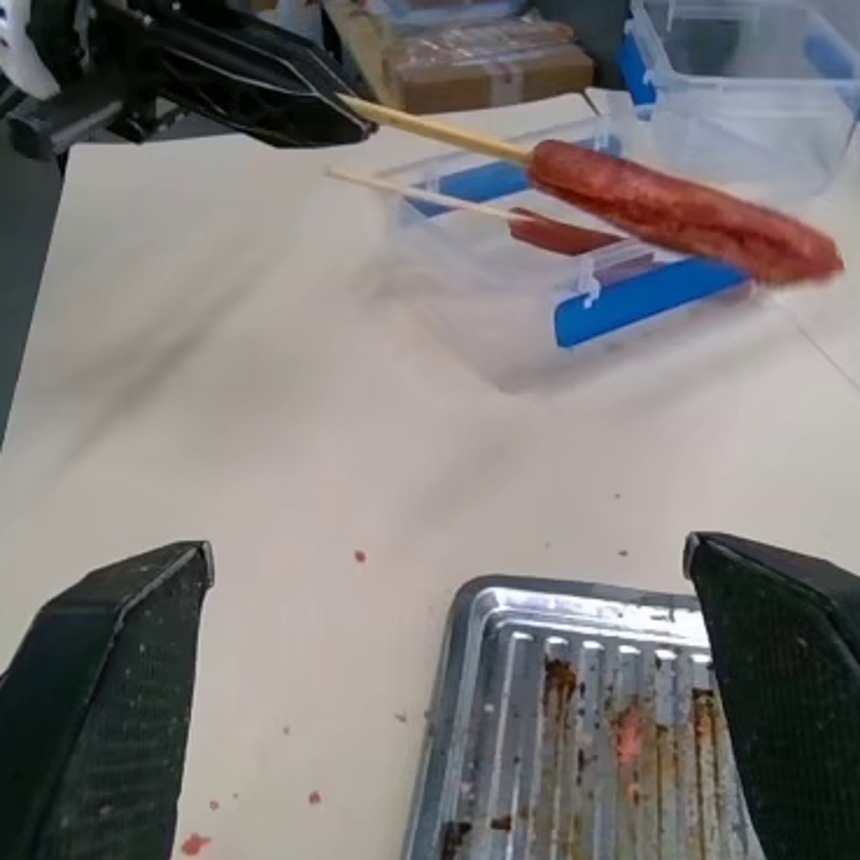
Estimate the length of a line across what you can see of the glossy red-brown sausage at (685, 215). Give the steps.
Physical size ≈ 2.3 cm
Endpoints: (674, 249), (696, 185)
Size in the image = √((696 - 674)² + (249 - 185)²) = 68 px
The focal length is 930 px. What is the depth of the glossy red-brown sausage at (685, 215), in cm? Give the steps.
Depth = focal length · physical size / size in the image = 930 · 2.3 / 68 = 31.5 cm
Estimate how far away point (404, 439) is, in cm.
40.6
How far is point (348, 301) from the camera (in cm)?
48.6
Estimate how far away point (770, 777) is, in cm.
8.2
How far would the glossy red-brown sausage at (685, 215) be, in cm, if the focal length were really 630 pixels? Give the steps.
Depth = focal length · physical size / size in the image = 630 · 2.3 / 68 = 21.3 cm
